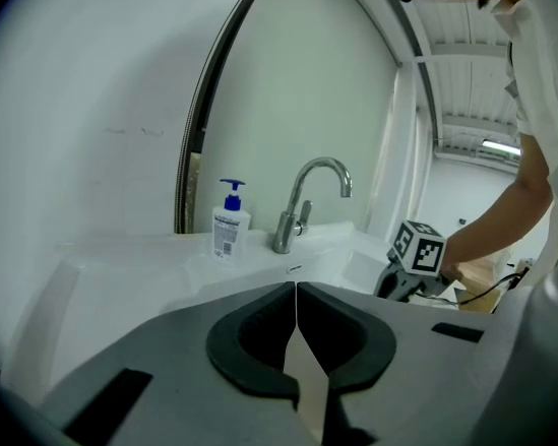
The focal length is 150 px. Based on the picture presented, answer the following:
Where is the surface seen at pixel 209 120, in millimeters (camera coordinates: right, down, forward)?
(-204, -289, 368)

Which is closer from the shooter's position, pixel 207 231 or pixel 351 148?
pixel 207 231

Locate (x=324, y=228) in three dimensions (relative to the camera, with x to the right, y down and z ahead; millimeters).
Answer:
(182, 22, 598)

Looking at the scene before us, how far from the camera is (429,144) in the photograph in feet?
5.974

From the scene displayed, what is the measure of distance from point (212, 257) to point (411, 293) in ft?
1.291

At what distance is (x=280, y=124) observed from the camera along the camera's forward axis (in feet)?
1.617

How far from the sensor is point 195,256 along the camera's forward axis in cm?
31.2

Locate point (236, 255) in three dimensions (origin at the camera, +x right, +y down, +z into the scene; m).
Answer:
(-0.085, 0.066, 0.305)

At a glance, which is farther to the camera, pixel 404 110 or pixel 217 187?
pixel 404 110

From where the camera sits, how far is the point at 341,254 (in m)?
0.519

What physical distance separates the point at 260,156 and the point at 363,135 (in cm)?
76.9

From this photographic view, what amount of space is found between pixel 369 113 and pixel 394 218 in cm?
101.5

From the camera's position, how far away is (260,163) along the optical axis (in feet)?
1.668

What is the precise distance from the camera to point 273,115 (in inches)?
18.35

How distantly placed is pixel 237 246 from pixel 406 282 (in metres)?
0.324

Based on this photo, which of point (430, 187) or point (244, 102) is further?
point (430, 187)

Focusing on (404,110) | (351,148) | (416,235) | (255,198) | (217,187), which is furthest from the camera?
(404,110)

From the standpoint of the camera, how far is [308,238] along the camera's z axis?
1.784 feet

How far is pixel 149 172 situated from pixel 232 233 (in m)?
0.196

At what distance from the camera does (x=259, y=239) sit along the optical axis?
0.417 m

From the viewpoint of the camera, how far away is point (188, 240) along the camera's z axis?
0.304m

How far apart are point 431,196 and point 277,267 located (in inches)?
152.14

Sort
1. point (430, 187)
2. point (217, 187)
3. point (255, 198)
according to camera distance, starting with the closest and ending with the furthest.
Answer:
1. point (217, 187)
2. point (255, 198)
3. point (430, 187)
